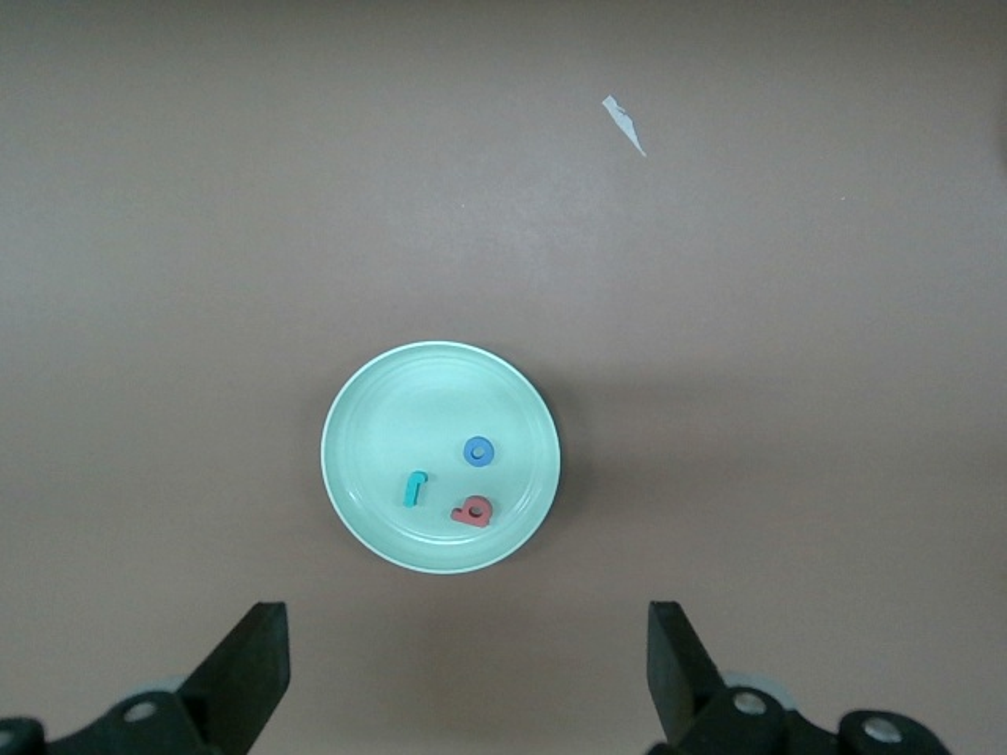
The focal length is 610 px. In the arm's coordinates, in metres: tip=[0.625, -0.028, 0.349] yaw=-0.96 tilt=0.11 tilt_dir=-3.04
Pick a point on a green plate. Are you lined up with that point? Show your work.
Green plate: pixel (394, 441)
Going straight down, the gripper lands at: (517, 385)
Offset right in the picture ≈ -0.106 m
Offset up in the picture ≈ -0.049 m
Picture right, in the arm's axes = (cos(yaw), sin(yaw)) = (cos(-0.96), sin(-0.96)) = (0.574, -0.819)
Picture up, in the arm's axes = (-sin(yaw), cos(yaw)) = (0.819, 0.574)
Move = offset right × picture right + offset up × picture up = -0.106 × (0.574, -0.819) + (-0.049) × (0.819, 0.574) = (-0.101, 0.059) m
New position = tip + move = (0.625, -0.028) + (-0.101, 0.059) = (0.524, 0.031) m
Distance to move = √((-0.101)² + 0.059²) = 0.117 m
Lined up (within 0.02 m)? 0.117 ≥ 0.02, so no
